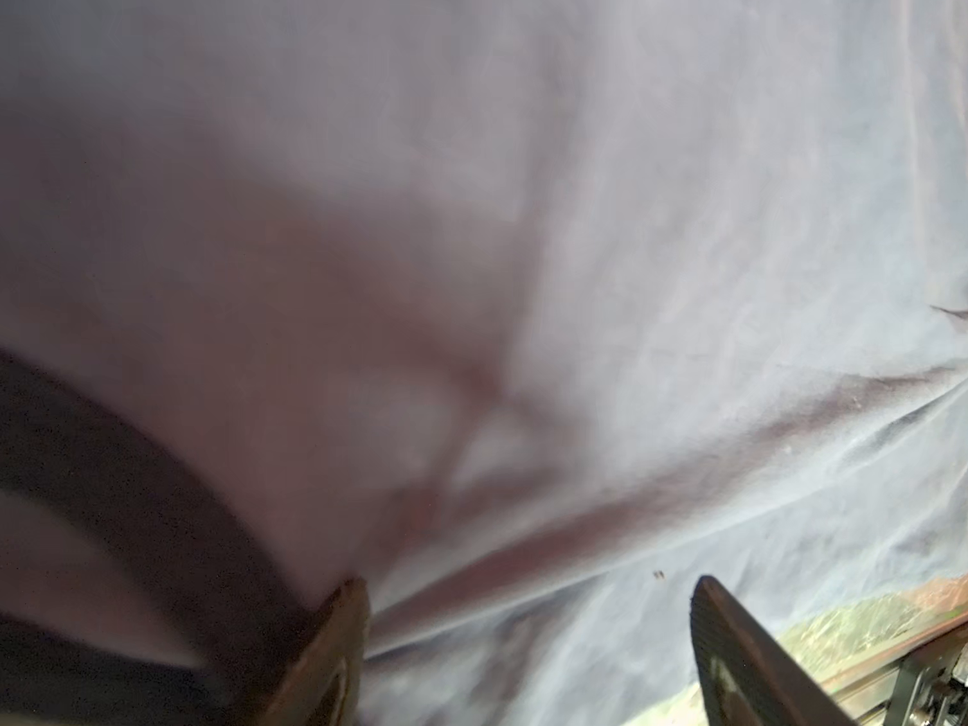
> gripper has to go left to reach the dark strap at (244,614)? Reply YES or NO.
YES
